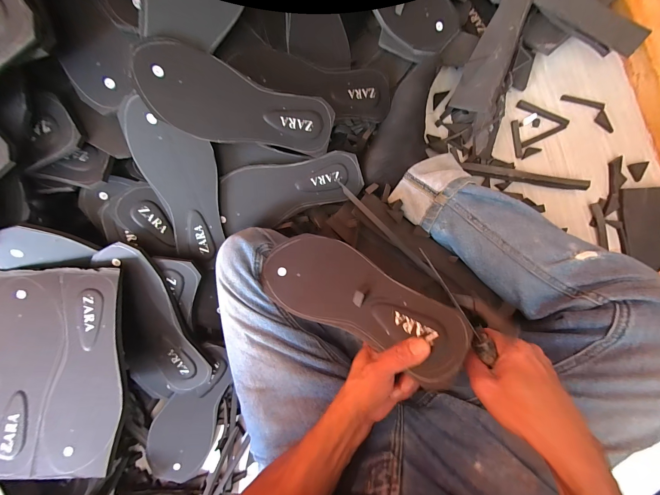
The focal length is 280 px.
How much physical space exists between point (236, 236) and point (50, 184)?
0.908ft

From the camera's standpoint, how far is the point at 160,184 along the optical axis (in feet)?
1.28

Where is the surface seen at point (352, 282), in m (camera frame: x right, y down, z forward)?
(0.027, 0.041, 0.328)

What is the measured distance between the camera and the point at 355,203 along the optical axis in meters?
0.43

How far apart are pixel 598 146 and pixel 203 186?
63.0 centimetres

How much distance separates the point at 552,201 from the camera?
456mm

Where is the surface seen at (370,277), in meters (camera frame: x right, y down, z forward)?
(0.047, 0.034, 0.320)

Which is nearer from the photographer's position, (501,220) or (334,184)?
(501,220)

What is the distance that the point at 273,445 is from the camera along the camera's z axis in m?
0.35

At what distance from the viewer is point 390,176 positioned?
17.17 inches

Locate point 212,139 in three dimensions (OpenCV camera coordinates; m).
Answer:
(-0.162, -0.149, 0.384)

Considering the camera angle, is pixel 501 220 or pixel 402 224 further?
pixel 402 224

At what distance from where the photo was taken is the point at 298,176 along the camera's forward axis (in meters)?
0.43

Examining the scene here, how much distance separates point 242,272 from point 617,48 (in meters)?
0.63

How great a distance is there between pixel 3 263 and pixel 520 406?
2.053 ft

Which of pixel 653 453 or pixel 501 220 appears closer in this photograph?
pixel 501 220

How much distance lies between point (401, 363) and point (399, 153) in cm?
30.5

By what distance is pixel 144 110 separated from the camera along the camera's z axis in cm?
35.1

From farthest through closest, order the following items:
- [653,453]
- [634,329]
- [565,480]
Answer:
1. [653,453]
2. [634,329]
3. [565,480]

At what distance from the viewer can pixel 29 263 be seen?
1.252ft

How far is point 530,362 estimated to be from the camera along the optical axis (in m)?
0.25

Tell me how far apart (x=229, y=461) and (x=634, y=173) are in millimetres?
813

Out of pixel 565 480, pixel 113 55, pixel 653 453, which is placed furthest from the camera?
pixel 653 453
